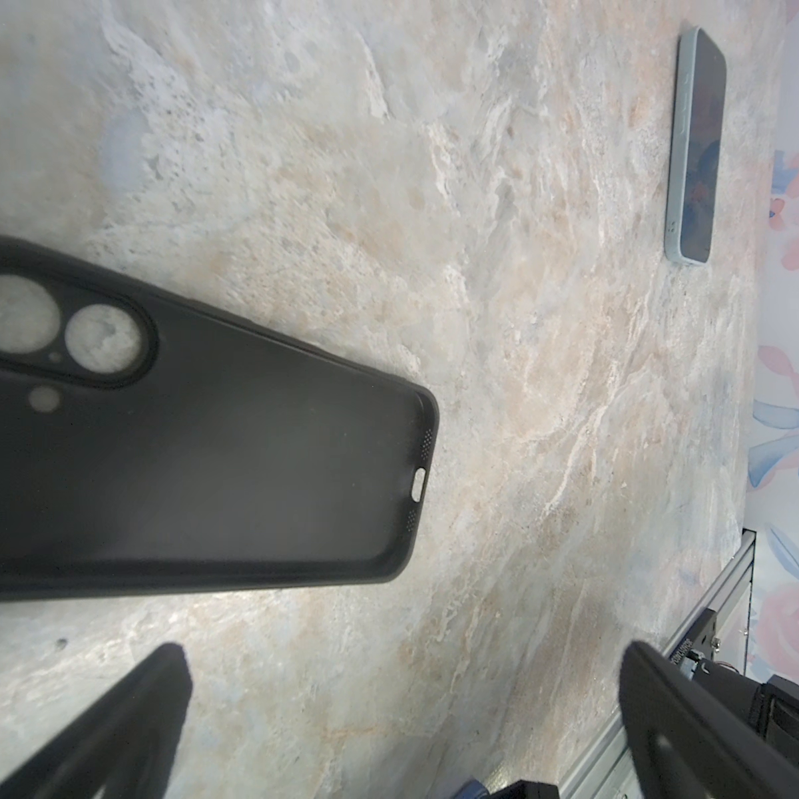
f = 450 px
Considering only vertical motion in the image, which direction moves the gripper toward the pale case at pixel (696, 138)? Answer: up
As seen in this image, should the gripper go up or down to move toward the empty black phone case at pixel (150, 444)? Answer: up
To sit in the horizontal centre of the image, should the empty black phone case at pixel (150, 444) move right or left? Answer: right
If the empty black phone case at pixel (150, 444) were pushed to the pale case at pixel (696, 138), would it move closer to the viewer or farther from the viewer? Answer: farther
